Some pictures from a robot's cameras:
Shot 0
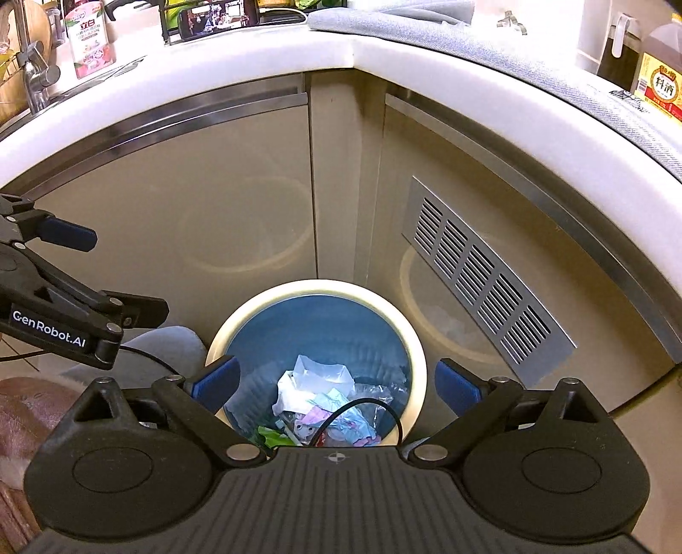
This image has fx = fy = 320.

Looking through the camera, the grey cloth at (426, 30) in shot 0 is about 20cm away.
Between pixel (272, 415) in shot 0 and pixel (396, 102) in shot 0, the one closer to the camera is pixel (396, 102) in shot 0.
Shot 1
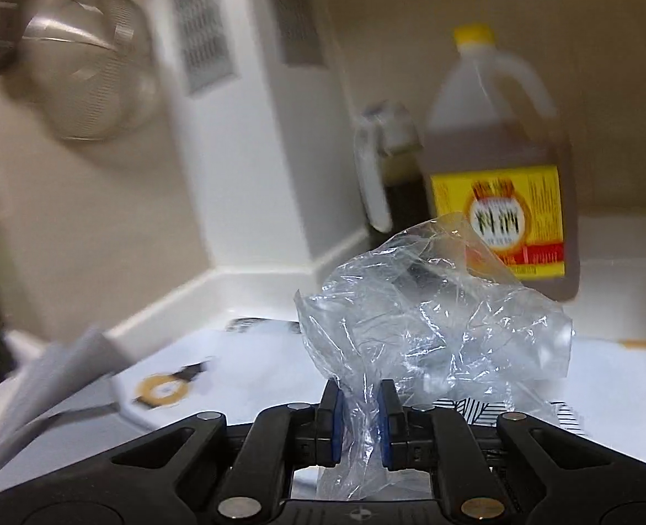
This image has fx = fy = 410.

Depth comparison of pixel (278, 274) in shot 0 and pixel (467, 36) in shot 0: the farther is pixel (278, 274) in shot 0.
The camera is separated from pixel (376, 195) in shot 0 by 41cm.
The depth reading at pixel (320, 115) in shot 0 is 33cm.
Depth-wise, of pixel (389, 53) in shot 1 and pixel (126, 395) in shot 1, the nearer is pixel (126, 395) in shot 1.
